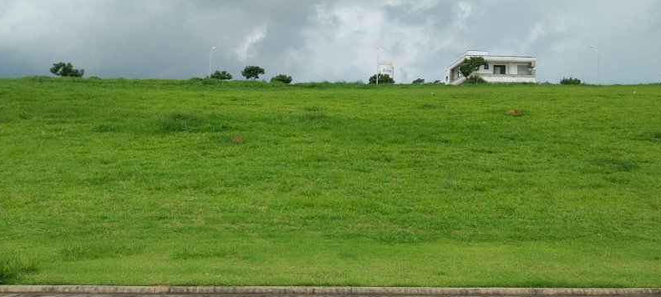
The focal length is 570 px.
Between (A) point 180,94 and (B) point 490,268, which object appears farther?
(A) point 180,94

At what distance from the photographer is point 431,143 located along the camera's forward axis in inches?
862

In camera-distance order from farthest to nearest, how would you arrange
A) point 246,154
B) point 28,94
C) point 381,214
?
point 28,94 > point 246,154 > point 381,214

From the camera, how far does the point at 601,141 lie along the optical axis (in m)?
22.3

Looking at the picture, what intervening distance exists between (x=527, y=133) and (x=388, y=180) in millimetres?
8288

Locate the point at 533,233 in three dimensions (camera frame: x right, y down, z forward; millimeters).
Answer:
(4982, 2081, 14008)

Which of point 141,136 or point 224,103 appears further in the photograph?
point 224,103

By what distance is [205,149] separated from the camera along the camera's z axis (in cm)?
2084

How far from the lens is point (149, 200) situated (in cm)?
1596

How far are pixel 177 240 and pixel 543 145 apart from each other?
14458 mm

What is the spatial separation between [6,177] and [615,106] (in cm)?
2721

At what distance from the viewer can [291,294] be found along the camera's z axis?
31.1 feet

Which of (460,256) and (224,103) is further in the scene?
(224,103)

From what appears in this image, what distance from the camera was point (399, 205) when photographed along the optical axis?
1592 centimetres

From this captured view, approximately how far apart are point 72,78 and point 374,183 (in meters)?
27.3

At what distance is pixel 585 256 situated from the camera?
1224cm

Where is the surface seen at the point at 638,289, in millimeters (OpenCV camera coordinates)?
(5295, 2418, 9805)

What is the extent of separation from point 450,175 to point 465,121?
7436 mm

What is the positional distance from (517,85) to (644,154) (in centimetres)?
2100

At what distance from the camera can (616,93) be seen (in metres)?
33.4

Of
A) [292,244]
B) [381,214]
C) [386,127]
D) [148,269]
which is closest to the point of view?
[148,269]

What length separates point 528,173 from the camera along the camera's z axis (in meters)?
18.7

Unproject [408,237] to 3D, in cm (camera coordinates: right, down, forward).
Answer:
(186, 213, 1365)
